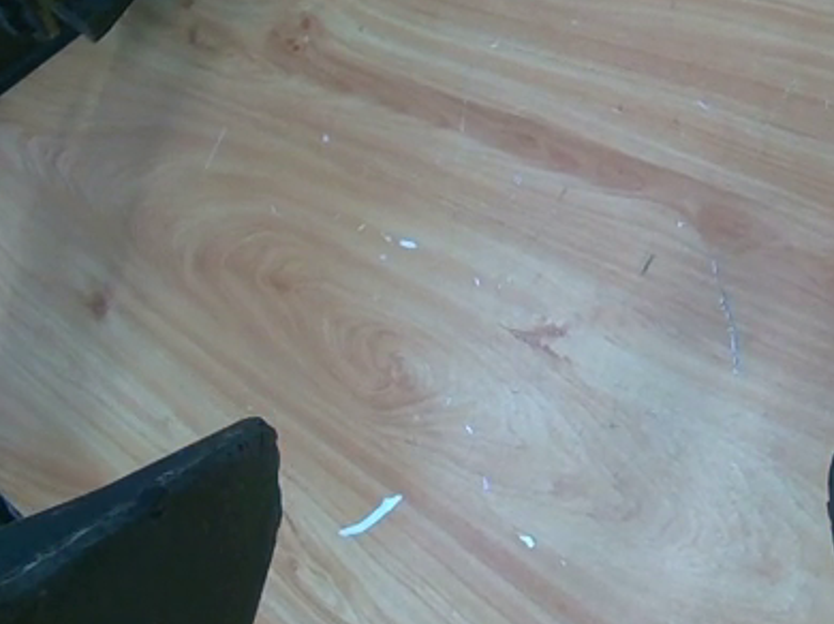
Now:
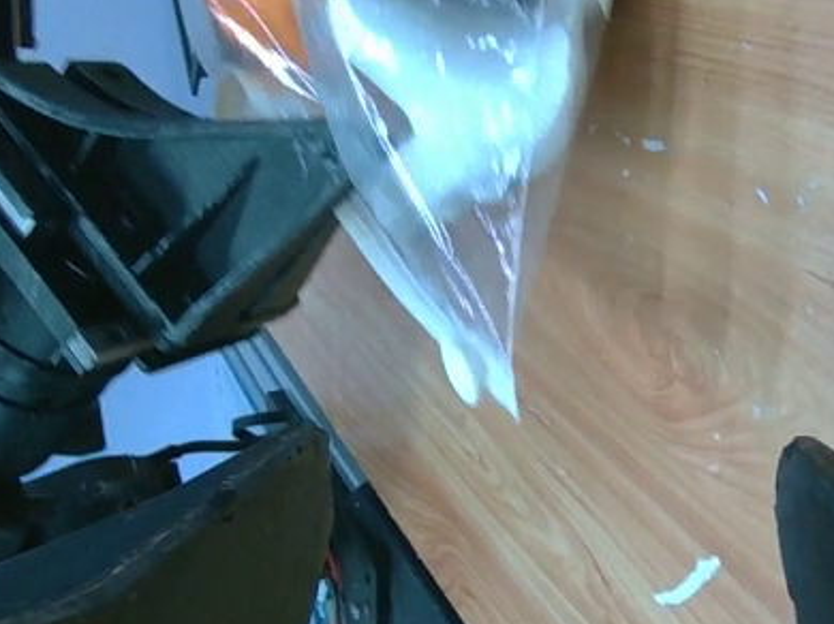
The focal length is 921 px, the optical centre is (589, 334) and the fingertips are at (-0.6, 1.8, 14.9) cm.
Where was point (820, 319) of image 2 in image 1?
[499, 348]
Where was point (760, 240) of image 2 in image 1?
[470, 304]
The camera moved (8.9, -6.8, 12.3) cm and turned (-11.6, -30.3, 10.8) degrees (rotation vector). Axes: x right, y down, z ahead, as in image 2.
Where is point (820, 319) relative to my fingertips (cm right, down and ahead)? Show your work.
In image 1: (499, 348)
Lens distortion: small
Corrected for the turn = (499, 348) rotated by (11.6, 30.3, -10.8) degrees = (1000, 116)
Disparity in y = 116 - 319 = -203 px
Pixels from centre = 116 - 334 = -218 px
Depth = (focal length * move down - pixels from centre * move ahead) / disparity = (921 * (-6.8) - (-218) * 12.3) / (-203) = (-6262.8 - (-2681.4)) / (-203) = -3581.4 / (-203) = 17.6 cm
Right of the camera = (x - centre x) * depth / focal length = (820 - 589) * 17.6 / 921 = 4.4 cm
Down from the camera = (y - centre y) * depth / focal length = (319 - 334) * 17.6 / 921 = -0.3 cm
Offset = (right, down, depth) - fingertips = (4.4, -0.3, 17.6) - (-0.6, 1.8, 14.9) = (5.0, -2.1, 2.7) cm
Between the fingers? no
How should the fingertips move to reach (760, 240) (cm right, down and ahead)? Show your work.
In image 1: (470, 304)
Lens distortion: small
Corrected for the turn = (470, 304) rotated by (11.6, 30.3, -10.8) degrees = (957, 76)
Disparity in x = 957 - 760 = 197 px
Pixels from centre = 957 - 589 = 368 px
Depth = (focal length * move right - pixels from centre * move ahead) / disparity = (921 * 8.9 - 368 * 12.3) / 197 = (8196.9 - 4526.4) / 197 = 3670.5 / 197 = 18.6 cm
Right of the camera = (x - centre x) * depth / focal length = (760 - 589) * 18.6 / 921 = 3.5 cm
Down from the camera = (y - centre y) * depth / focal length = (240 - 334) * 18.6 / 921 = -1.9 cm
Offset = (right, down, depth) - fingertips = (3.5, -1.9, 18.6) - (-0.6, 1.8, 14.9) = (4.1, -3.7, 3.7) cm
Between the fingers? no
